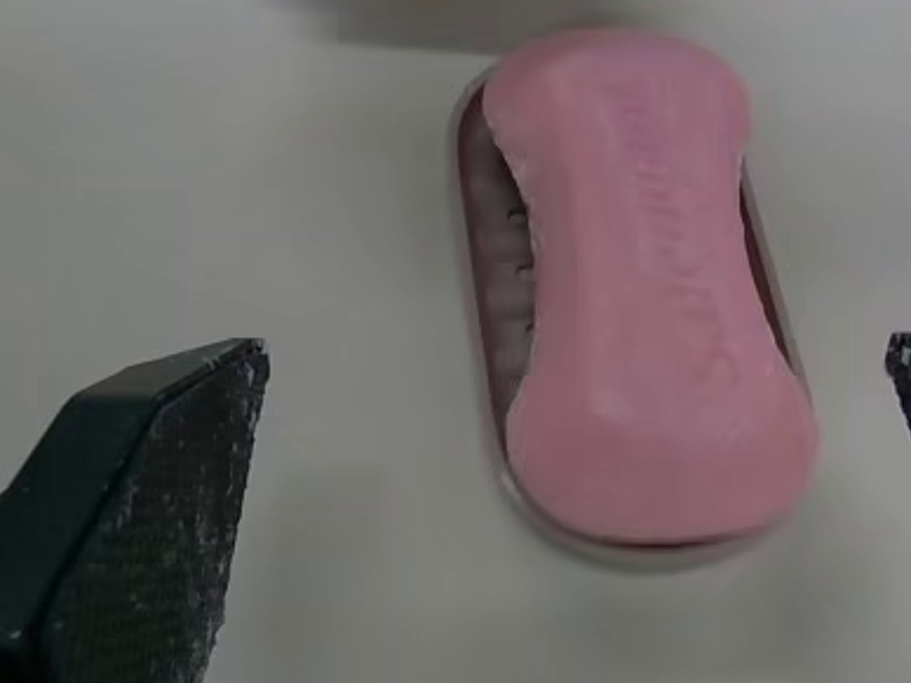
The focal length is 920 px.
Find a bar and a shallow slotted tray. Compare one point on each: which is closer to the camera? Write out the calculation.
Bar: at (644, 266), depth: about 14.9 cm
Shallow slotted tray: at (501, 242), depth: about 18.0 cm
Depths: 14.9 < 18.0
Closer to the camera: bar
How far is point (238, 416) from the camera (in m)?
0.09
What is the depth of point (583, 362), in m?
0.14
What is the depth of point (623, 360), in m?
0.14
